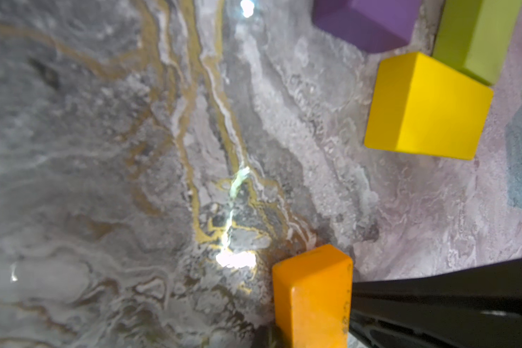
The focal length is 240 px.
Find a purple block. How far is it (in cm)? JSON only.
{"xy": [371, 21], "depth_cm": 6.4}
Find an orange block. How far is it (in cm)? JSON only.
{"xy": [313, 325], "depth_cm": 8.7}
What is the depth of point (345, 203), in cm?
10.0
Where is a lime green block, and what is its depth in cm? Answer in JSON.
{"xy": [474, 31], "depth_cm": 8.8}
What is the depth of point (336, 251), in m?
0.092
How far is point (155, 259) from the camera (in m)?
0.068
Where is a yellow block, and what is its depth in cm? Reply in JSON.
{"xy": [426, 105], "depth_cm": 8.5}
